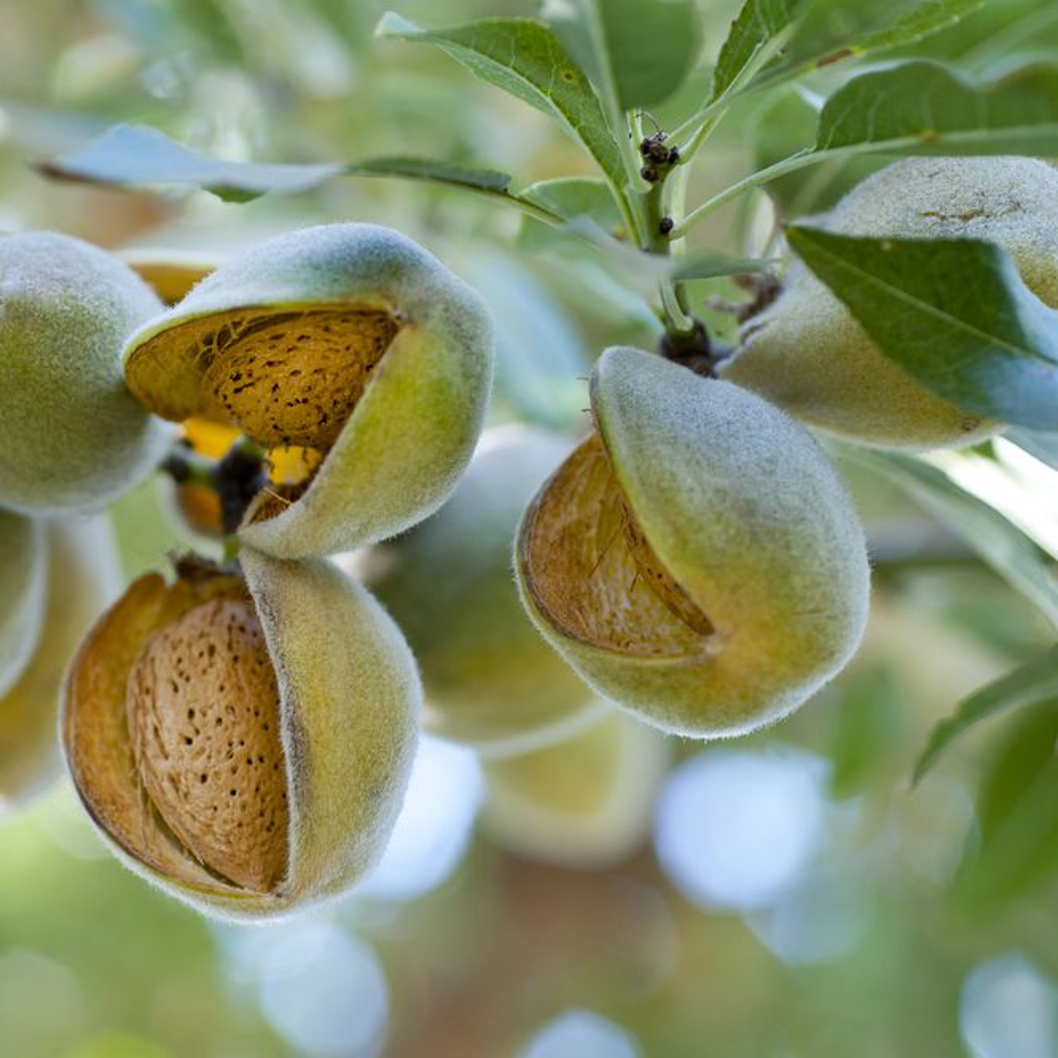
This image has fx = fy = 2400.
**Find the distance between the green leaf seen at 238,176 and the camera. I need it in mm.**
255 millimeters

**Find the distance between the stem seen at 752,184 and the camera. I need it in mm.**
257 millimeters

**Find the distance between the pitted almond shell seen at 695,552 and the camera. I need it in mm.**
236 millimeters

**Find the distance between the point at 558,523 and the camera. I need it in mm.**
267 millimeters

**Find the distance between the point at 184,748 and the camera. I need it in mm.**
272 millimeters

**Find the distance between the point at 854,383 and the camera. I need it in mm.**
258 millimeters

